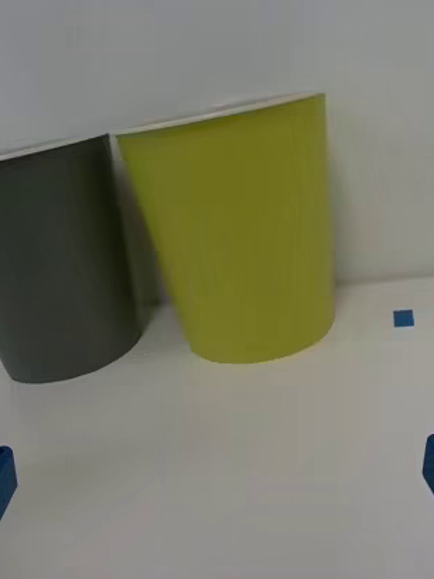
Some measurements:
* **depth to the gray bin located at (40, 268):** 52.2 cm
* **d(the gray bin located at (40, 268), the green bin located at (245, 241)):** 19.7 cm
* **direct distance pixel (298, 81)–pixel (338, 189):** 12.7 cm
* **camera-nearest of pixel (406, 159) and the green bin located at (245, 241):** the green bin located at (245, 241)
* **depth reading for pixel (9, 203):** 48.7 cm
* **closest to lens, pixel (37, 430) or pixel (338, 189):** pixel (37, 430)
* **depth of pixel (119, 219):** 58.4 cm
